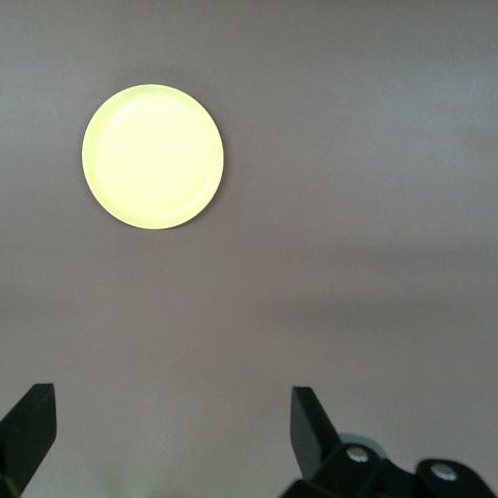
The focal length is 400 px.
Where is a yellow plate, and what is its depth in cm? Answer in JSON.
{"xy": [151, 157], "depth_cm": 53.9}
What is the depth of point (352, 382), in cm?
61.2
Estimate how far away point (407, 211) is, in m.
0.554
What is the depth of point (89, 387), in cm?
62.1
